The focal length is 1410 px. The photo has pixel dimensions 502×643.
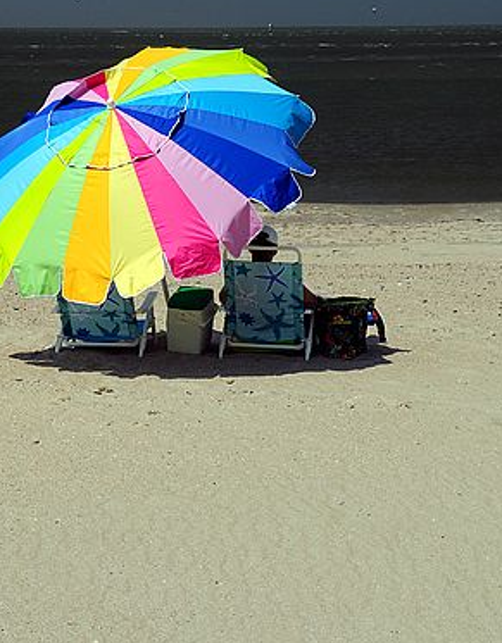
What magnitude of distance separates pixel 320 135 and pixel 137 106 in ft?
92.0

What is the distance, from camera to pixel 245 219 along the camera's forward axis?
8870 mm

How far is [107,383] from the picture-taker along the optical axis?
366 inches

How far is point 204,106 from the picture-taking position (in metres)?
9.33

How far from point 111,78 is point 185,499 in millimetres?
3853

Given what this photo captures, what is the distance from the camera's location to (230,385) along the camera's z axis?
915 centimetres

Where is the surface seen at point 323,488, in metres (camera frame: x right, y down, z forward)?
(0.36, 0.84, 7.13)

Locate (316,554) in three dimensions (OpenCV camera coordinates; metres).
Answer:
(0.29, 1.04, 6.35)

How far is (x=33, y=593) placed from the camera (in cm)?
604

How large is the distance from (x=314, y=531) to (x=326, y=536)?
0.28 feet

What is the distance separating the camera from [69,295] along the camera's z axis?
893cm

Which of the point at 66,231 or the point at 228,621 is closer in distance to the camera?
the point at 228,621

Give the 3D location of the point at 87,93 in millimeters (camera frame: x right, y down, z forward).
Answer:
(-1145, -1589, 9777)

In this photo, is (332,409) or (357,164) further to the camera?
(357,164)

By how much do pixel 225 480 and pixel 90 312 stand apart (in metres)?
2.92

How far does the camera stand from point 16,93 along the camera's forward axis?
60280 millimetres

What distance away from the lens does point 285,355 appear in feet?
32.3

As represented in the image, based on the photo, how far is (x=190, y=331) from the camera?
993cm

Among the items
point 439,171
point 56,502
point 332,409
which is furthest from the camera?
point 439,171

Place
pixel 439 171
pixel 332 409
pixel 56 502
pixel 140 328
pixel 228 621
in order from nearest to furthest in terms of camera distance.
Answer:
pixel 228 621 → pixel 56 502 → pixel 332 409 → pixel 140 328 → pixel 439 171

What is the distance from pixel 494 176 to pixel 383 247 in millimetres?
12835

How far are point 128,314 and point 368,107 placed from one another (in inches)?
1584
